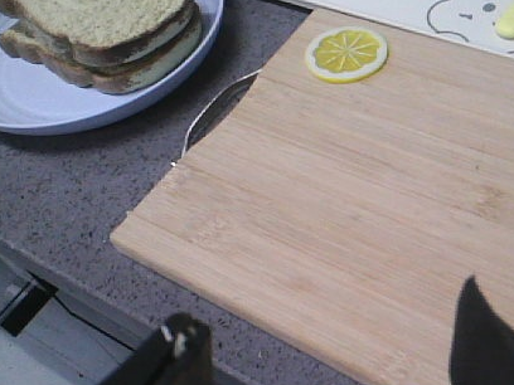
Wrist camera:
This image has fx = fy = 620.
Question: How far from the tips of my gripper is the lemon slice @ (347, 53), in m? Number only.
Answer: 0.342

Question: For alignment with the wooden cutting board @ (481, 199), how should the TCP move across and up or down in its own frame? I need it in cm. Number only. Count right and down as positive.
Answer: +8.9, +6.0

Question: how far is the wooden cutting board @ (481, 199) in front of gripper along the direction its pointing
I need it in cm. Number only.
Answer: 22.7

